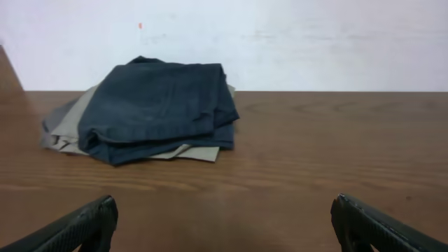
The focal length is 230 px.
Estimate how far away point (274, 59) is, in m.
0.57
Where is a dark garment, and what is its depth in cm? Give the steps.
Pixel: (161, 108)
Edges: (83, 117), (230, 96)
Size in the image = sqrt((230 - 83)^2 + (117 - 96)^2) = 148 px
True size ≈ 25.1 cm
Distance from the camera = focal length * true size / size in the image = 230 * 25.1 / 148 = 39.0 cm
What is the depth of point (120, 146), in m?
0.34
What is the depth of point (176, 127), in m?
0.34
